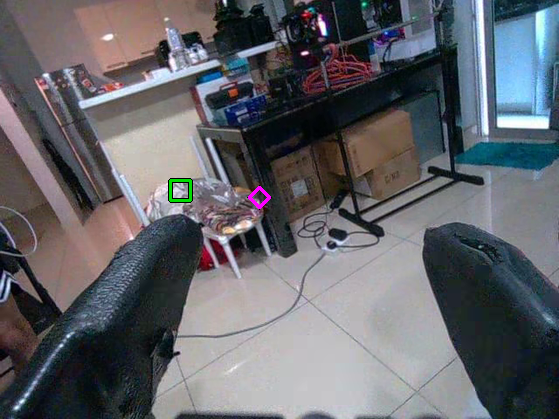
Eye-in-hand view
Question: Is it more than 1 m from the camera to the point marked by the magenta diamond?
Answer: yep

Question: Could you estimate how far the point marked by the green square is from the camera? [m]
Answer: 1.91

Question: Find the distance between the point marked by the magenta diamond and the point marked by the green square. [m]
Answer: 0.48

